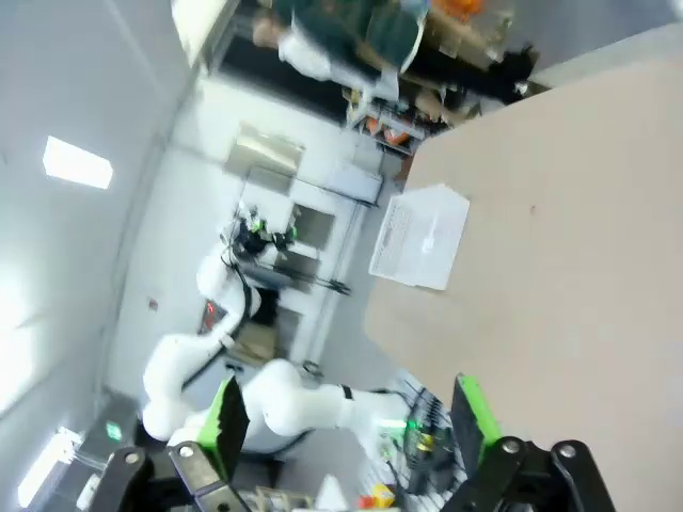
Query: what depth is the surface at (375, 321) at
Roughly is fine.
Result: 1.1 metres
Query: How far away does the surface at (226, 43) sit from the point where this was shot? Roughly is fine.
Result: 3.6 metres
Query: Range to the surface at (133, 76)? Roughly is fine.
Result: 2.4 metres
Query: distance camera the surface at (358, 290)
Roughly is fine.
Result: 3.9 metres
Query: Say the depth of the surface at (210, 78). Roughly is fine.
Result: 3.7 metres
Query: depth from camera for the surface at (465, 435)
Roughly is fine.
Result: 0.1 metres
